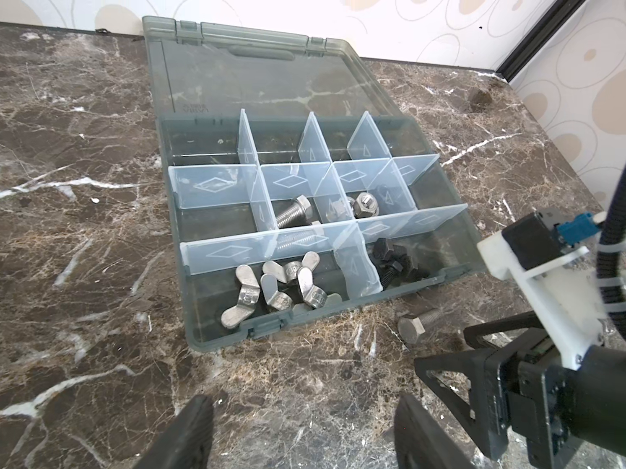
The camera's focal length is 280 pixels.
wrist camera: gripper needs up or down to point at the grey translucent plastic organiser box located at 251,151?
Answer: up
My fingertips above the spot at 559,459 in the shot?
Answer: yes
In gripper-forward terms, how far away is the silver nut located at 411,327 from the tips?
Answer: 144mm
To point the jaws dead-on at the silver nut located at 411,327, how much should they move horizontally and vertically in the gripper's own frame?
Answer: 102mm right, 93mm down
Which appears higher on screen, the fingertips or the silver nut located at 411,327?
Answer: the silver nut located at 411,327
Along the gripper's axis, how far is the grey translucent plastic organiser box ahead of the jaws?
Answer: 202mm
